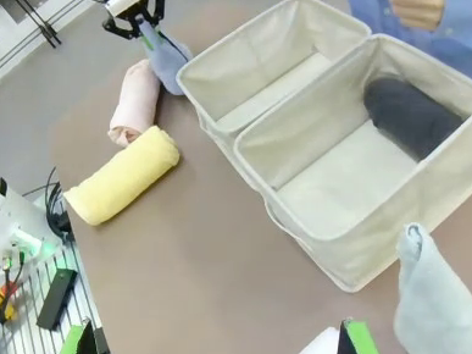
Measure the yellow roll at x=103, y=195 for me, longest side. Around 8.5 inches.
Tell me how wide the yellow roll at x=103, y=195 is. Around 3.3 inches.
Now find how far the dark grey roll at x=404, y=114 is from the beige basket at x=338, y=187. Around 5.7 inches.
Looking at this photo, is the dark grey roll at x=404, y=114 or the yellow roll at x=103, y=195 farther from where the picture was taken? The yellow roll.
